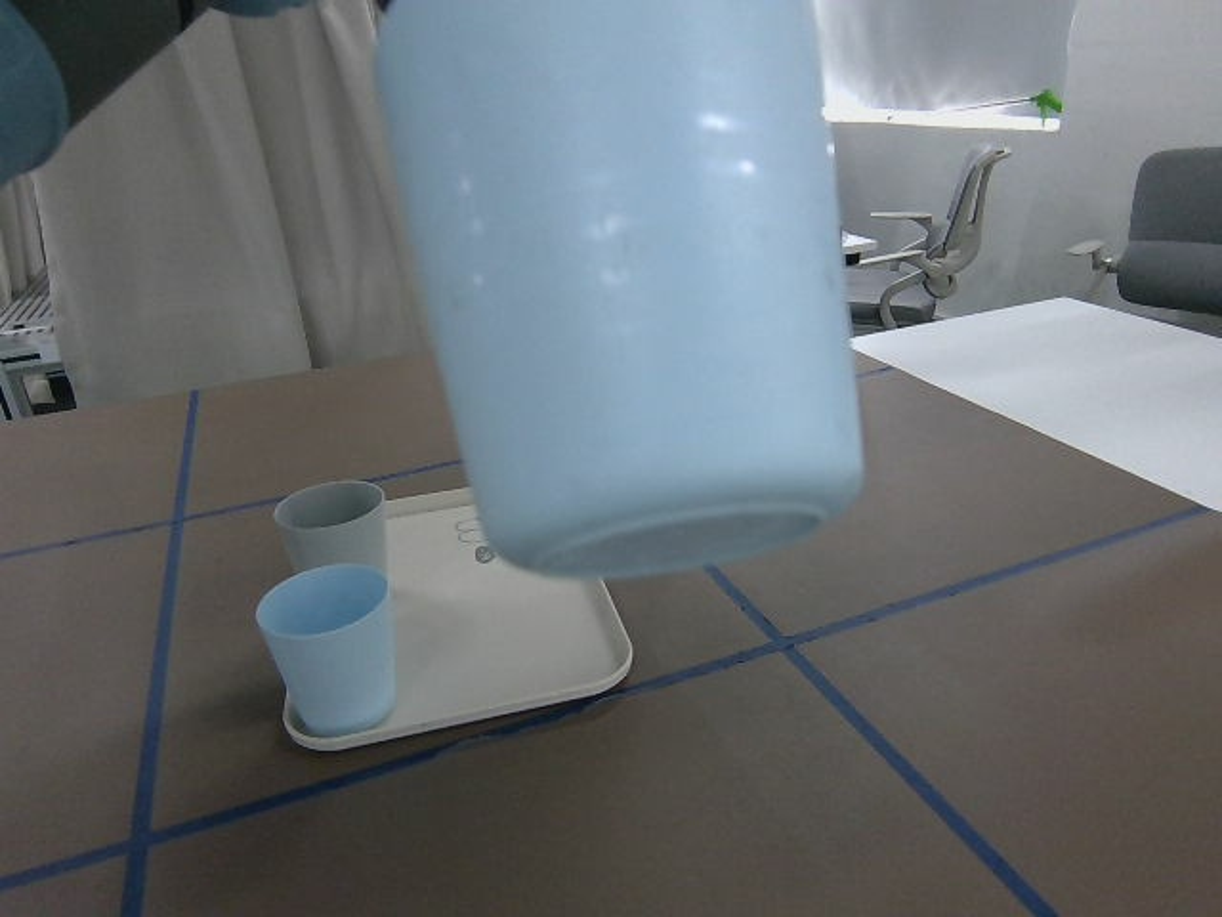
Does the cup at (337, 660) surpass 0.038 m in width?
yes

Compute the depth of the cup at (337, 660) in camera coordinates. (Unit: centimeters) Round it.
~51 cm

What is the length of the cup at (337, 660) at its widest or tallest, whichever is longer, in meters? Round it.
~0.10 m

